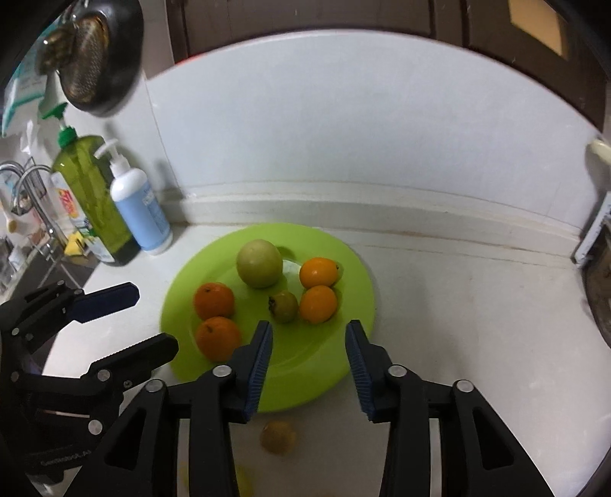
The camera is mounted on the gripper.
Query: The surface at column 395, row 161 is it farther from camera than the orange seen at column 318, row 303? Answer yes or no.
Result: Yes.
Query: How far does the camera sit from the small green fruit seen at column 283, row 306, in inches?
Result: 8.1 inches.
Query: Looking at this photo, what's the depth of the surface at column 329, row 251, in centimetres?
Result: 26.3 centimetres.
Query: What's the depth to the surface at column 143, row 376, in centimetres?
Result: 8.6 centimetres.
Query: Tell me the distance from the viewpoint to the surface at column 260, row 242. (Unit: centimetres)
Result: 23.6 centimetres.
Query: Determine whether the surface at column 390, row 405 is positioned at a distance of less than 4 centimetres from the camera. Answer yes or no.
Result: No.
